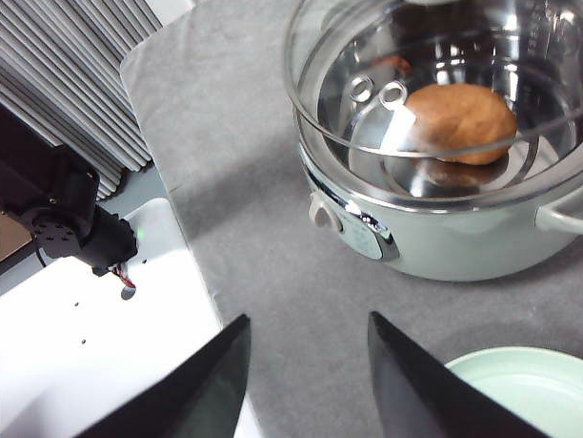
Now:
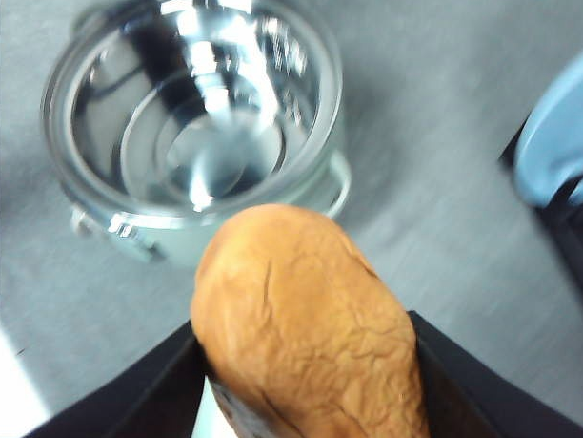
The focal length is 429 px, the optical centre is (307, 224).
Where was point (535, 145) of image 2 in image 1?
out of view
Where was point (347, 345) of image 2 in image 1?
moved
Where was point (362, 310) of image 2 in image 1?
moved
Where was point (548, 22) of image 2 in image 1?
out of view
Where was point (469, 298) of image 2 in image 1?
out of view
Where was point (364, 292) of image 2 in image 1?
moved
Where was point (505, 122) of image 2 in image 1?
out of view
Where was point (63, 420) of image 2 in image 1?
on the gripper
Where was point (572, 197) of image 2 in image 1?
out of view
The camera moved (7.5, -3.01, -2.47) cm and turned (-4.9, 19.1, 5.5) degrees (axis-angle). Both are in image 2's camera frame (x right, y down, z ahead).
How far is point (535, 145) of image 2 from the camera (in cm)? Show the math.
In image 1: out of view, so can't triangulate
Depth by eye ≈ 35.0 cm
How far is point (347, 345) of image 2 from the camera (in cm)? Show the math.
In image 1: it moved, so can't triangulate
Depth by eye ≈ 9.8 cm
